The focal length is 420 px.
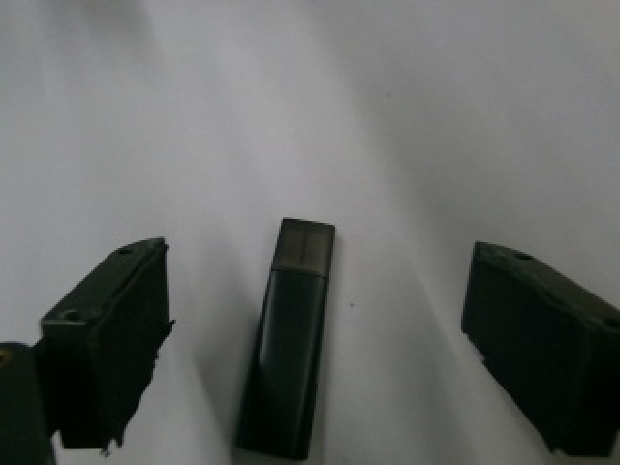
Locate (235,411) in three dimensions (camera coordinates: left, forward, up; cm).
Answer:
(2.0, 10.9, -4.7)

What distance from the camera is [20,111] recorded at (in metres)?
0.14

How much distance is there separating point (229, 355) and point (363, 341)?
0.120 ft

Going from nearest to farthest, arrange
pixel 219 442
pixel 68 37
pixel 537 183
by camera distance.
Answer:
pixel 219 442 < pixel 537 183 < pixel 68 37

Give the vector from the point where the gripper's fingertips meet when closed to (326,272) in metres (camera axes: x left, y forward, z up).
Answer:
(-0.005, 0.003, -0.004)

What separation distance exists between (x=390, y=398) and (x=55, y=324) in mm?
84

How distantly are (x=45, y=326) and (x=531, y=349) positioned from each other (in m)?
0.08

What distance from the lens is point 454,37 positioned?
15.4 centimetres

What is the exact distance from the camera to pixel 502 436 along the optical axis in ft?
0.36

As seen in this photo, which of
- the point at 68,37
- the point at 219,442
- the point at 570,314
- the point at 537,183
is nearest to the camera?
the point at 570,314

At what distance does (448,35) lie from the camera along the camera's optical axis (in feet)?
0.51

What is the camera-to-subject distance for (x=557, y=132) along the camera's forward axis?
140mm

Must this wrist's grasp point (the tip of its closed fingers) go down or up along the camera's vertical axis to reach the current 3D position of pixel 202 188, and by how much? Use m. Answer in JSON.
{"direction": "up", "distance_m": 0.020}

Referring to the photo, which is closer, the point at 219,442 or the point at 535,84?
the point at 219,442

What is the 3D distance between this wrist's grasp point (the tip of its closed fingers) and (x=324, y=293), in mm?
11

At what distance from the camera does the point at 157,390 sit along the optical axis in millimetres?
110

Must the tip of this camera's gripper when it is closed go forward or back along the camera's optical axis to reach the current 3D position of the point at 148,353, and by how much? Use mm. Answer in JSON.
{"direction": "back", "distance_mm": 33}

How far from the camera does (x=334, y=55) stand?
0.15 meters

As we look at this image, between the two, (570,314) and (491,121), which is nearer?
(570,314)

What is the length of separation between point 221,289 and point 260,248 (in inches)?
0.65

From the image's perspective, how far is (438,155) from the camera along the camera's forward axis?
0.14m

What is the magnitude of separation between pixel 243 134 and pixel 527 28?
4.25 inches

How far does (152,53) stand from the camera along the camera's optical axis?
0.497ft

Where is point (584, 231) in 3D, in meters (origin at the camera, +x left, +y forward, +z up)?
(-0.079, 0.128, 0.000)

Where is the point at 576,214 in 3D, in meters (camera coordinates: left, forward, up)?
(-0.078, 0.130, 0.005)

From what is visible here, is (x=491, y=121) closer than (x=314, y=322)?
No

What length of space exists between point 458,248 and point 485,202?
0.70 inches
